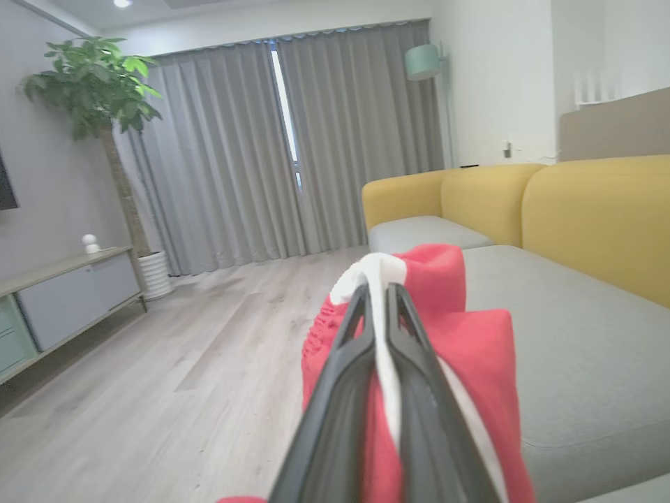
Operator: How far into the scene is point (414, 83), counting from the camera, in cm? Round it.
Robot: 323 centimeters
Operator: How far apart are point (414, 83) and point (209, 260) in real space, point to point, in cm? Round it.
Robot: 263 centimeters
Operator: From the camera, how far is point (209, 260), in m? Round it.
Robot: 3.57 meters
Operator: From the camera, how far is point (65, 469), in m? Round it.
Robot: 1.11 meters
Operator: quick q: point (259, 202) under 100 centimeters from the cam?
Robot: no
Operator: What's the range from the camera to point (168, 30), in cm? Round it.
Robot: 313 centimeters
